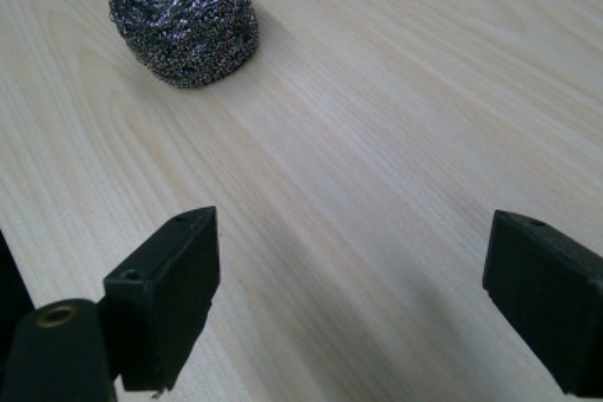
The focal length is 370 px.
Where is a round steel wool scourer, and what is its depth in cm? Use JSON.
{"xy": [190, 37], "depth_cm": 14.8}
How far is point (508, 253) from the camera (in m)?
0.086
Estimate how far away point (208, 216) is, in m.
0.089
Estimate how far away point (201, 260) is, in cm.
8.3
